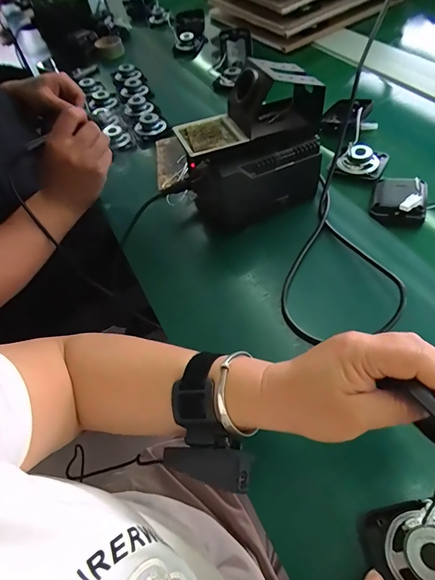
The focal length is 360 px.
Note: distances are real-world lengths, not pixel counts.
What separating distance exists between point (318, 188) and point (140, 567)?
435 millimetres

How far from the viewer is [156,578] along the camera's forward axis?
22.6 cm

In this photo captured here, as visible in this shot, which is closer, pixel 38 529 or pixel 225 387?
pixel 38 529

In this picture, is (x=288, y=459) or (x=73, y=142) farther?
(x=73, y=142)

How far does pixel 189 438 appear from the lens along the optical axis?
27.8 cm

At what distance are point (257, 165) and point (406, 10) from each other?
0.745 metres

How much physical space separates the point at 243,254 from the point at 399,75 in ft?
1.423

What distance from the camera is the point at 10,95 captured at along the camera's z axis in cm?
80.2

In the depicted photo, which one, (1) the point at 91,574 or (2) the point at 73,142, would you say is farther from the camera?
(2) the point at 73,142

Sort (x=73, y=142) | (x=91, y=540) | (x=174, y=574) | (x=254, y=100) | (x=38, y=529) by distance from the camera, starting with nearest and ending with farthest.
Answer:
(x=38, y=529)
(x=91, y=540)
(x=174, y=574)
(x=254, y=100)
(x=73, y=142)

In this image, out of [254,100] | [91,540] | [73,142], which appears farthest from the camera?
[73,142]

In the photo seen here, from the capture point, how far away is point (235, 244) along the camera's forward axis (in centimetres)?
50.2

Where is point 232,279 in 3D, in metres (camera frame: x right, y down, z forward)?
(0.023, -0.016, 0.523)

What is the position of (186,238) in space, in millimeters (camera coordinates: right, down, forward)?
(-46, -76, 527)

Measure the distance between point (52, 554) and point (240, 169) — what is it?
0.367 meters

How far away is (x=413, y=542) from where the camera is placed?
24.2 cm

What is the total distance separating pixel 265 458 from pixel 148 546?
4.48 inches

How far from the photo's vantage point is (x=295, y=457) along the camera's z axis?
0.306 meters

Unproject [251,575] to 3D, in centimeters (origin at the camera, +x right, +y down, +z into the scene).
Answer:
(3.5, 29.3, 36.5)

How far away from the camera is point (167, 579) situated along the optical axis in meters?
0.235

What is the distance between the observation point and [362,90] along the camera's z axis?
59.3cm

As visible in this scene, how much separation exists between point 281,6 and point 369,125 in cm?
32.1

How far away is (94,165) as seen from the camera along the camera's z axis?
505 millimetres
